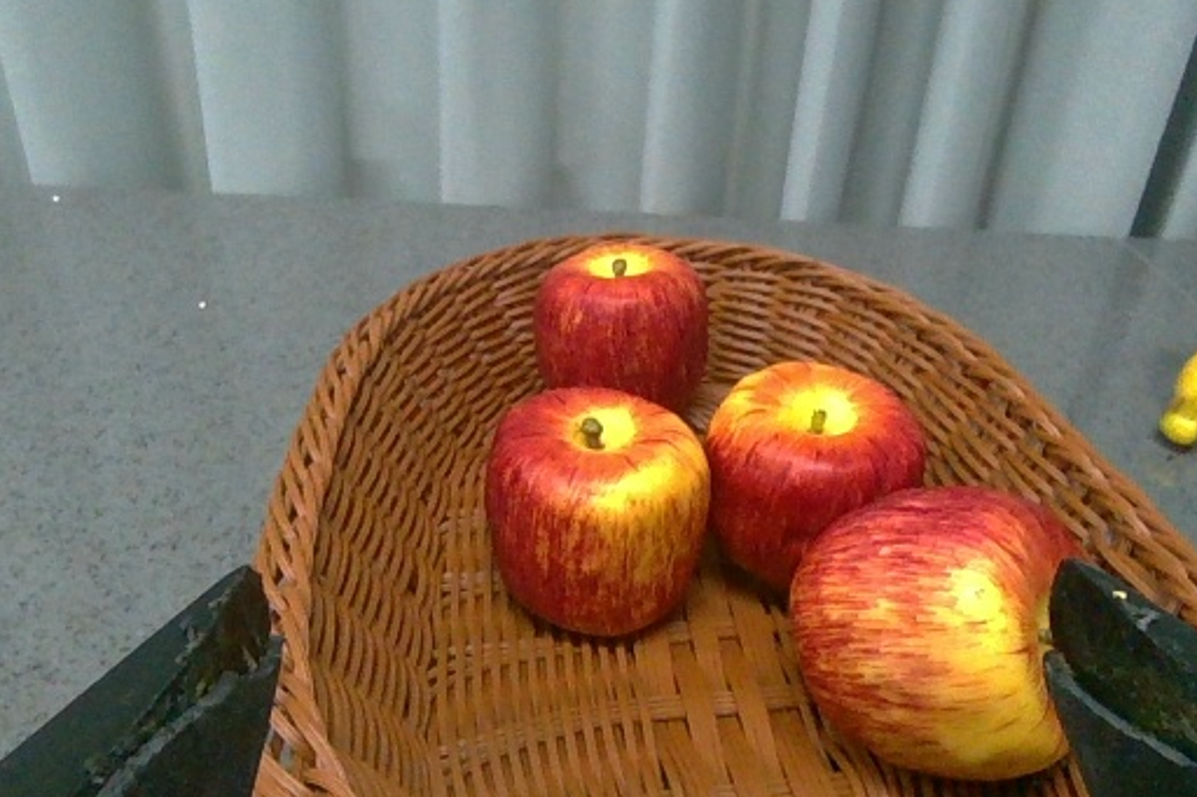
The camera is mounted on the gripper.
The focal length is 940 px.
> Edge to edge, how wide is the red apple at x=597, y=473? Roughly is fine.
approximately 6 cm
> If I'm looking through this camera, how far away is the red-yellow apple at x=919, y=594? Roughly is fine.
approximately 22 cm
